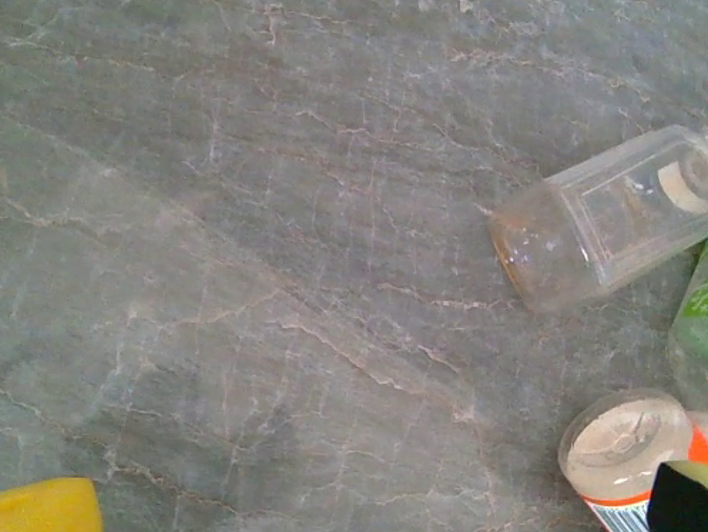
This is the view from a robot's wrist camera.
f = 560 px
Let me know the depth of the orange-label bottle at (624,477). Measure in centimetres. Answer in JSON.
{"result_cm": 21.8}
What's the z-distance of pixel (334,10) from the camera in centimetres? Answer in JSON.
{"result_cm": 28.0}
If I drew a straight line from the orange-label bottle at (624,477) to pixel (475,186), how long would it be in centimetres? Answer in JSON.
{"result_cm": 14.9}
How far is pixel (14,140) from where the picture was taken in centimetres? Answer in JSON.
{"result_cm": 22.2}
